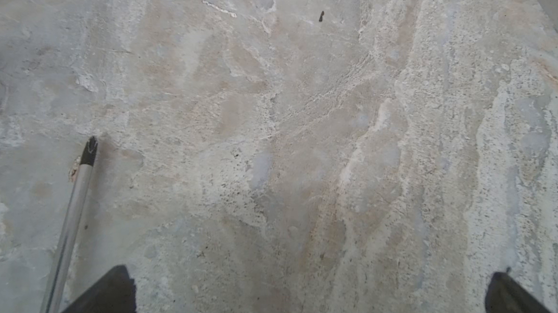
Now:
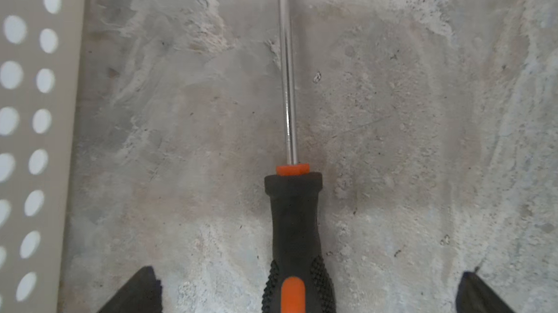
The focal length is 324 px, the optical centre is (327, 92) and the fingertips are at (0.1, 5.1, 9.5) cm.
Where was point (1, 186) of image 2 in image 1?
out of view
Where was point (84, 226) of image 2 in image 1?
out of view
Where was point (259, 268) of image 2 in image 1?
out of view
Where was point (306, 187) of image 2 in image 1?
out of view
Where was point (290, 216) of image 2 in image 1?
out of view
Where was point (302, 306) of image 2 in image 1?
out of view
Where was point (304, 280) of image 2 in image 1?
out of view
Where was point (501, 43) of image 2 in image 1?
[318, 231]
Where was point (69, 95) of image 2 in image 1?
out of view
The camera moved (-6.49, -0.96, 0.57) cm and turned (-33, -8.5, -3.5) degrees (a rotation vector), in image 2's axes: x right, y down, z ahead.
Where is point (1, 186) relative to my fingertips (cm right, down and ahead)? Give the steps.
Match in image 1: out of view, so can't triangulate
Depth ≈ 11.0 cm
Right of the camera ≈ -11.1 cm
Down from the camera ≈ 3.0 cm
From the fingertips = (right, down, depth) − fingertips = (-11.1, 3.0, 11.0) − (0.1, 5.1, 9.5) = (-11.2, -2.1, 1.5) cm
If I closed now, would that point be between the fingertips? no
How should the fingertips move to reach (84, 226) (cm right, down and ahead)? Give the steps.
Match in image 1: out of view, so can't triangulate
Depth ≈ 14.6 cm
Right of the camera ≈ -10.9 cm
Down from the camera ≈ 5.6 cm
From the fingertips = (right, down, depth) − fingertips = (-10.9, 5.6, 14.6) − (0.1, 5.1, 9.5) = (-11.0, 0.5, 5.1) cm
If I closed now, would that point be between the fingertips? no
